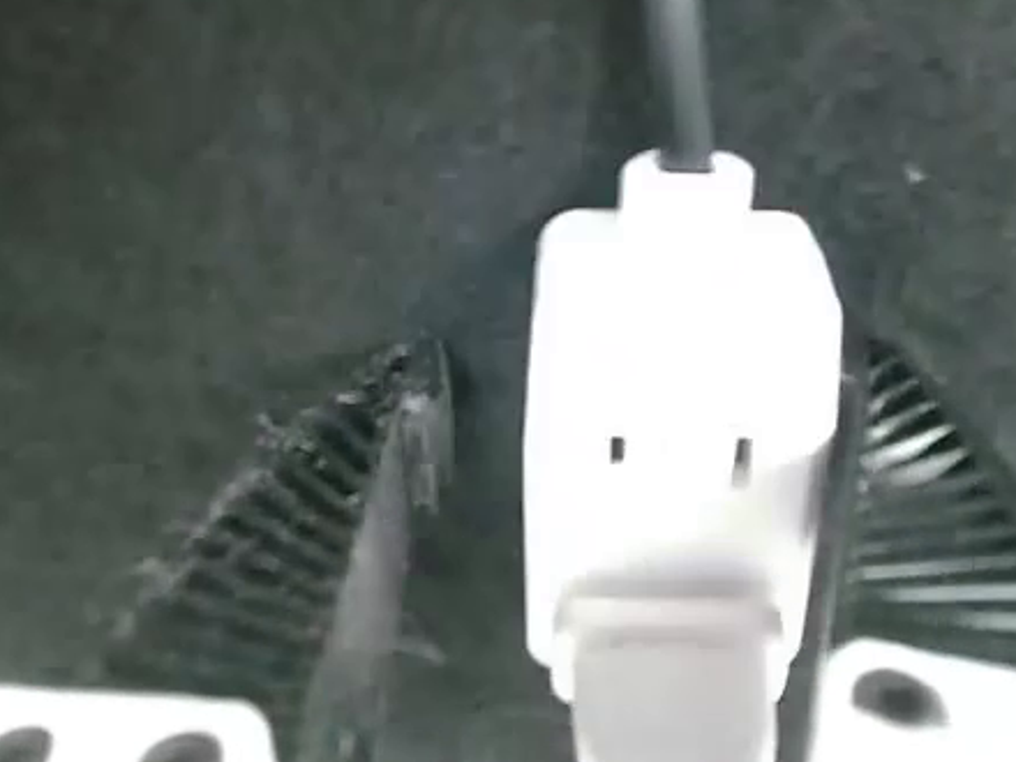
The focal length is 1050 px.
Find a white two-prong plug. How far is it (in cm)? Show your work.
Location: (684, 340)
Edges: (525, 468), (818, 483)
Apparent span = sqrt((818 - 525)**2 + (483 - 468)**2) = 293 px
Real span ~ 2.7 cm
Depth = focal length * real span / apparent span = 1050 * 2.7 / 293 = 9.7 cm
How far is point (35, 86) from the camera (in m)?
0.102
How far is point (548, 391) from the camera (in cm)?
9.6
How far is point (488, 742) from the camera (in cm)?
14.6
